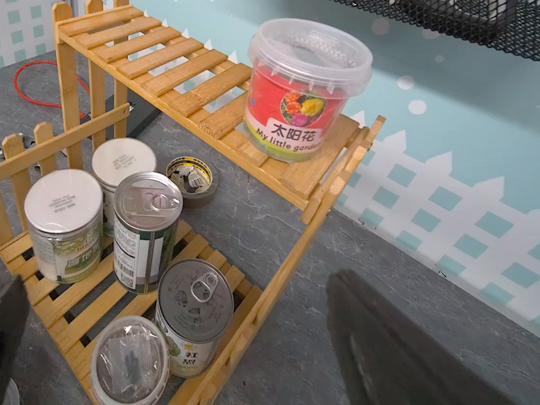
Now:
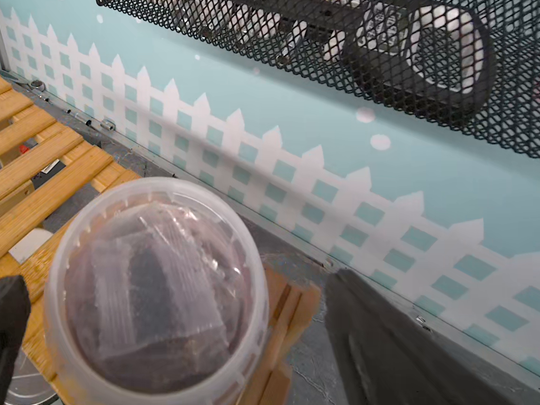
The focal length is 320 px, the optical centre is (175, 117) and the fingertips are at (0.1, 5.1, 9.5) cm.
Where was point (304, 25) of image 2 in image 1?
out of view
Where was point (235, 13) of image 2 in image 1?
out of view
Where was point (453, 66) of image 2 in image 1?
[483, 9]
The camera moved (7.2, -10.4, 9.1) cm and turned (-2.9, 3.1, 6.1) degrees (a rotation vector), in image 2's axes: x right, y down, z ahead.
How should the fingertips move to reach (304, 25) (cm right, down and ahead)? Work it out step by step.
In image 1: out of view, so can't triangulate
Depth by eye ≈ 24.8 cm
Right of the camera ≈ 10.0 cm
Down from the camera ≈ -6.6 cm
From the fingertips = (right, down, depth) - fingertips = (10.0, -6.6, 24.8) - (0.1, 5.1, 9.5) = (9.9, -11.7, 15.3) cm
If I closed now, would that point be between the fingertips? no
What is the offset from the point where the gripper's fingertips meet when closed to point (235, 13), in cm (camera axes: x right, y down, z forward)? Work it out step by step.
In image 1: out of view, so can't triangulate
Depth by eye ≈ 26.5 cm
Right of the camera ≈ 5.0 cm
Down from the camera ≈ -8.0 cm
From the fingertips = (right, down, depth) - fingertips = (5.0, -8.0, 26.5) - (0.1, 5.1, 9.5) = (4.9, -13.1, 17.0) cm
If I closed now, would that point be between the fingertips? no
